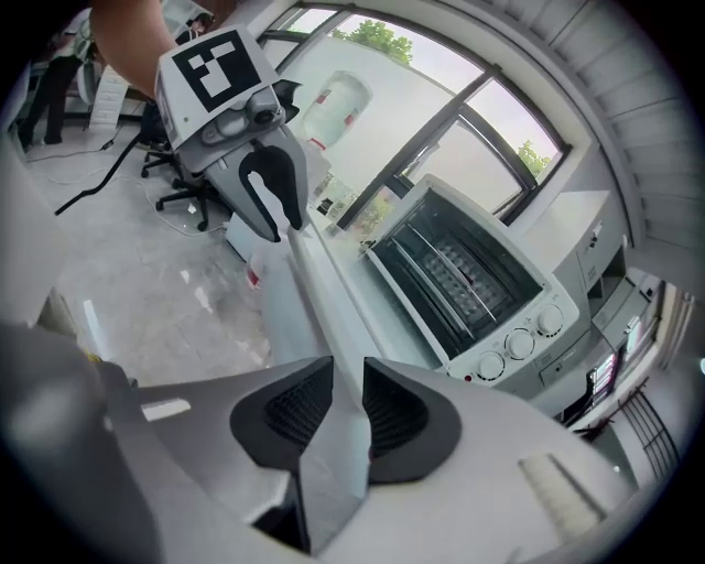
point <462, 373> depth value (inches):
9
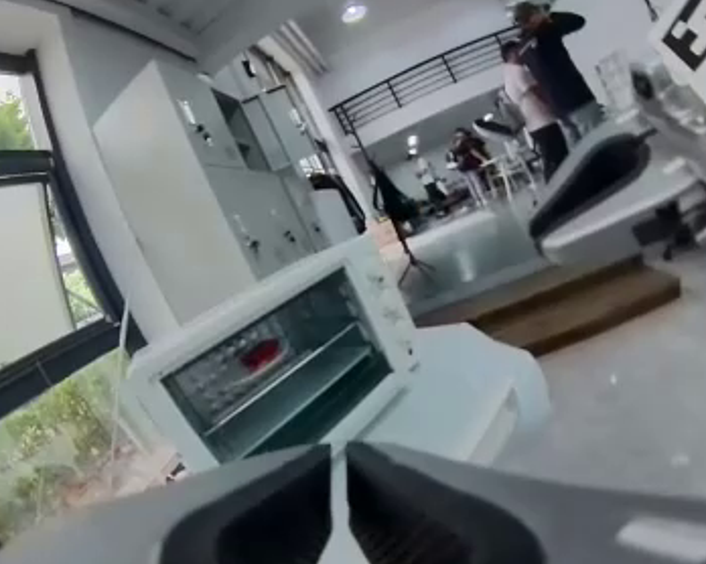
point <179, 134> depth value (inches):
33
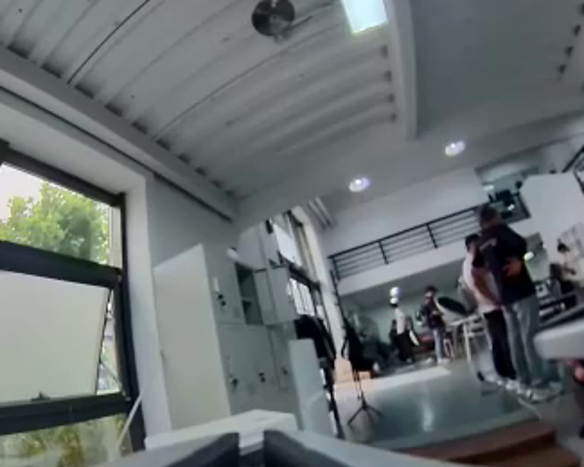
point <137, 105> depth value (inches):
62
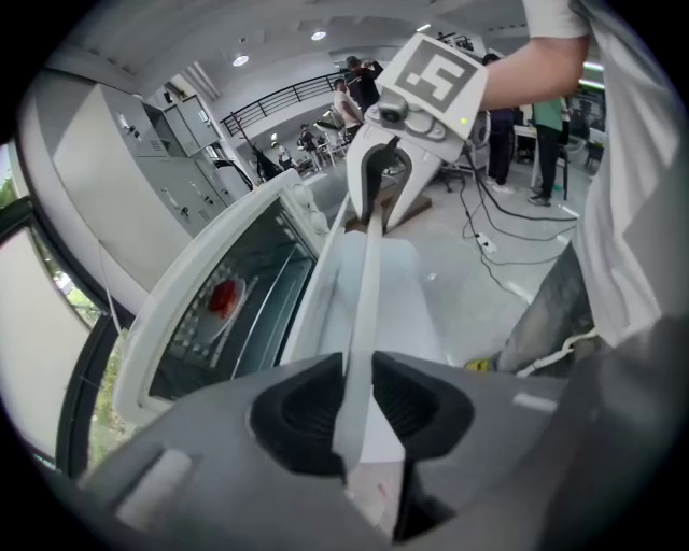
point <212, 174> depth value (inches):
33
